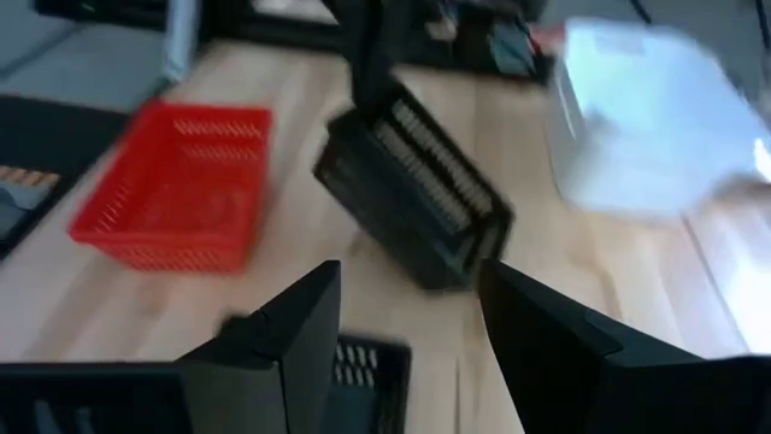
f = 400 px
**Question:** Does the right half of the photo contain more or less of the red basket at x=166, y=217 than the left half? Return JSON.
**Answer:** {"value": "less"}

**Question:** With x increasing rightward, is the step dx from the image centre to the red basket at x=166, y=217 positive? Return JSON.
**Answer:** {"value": "no"}

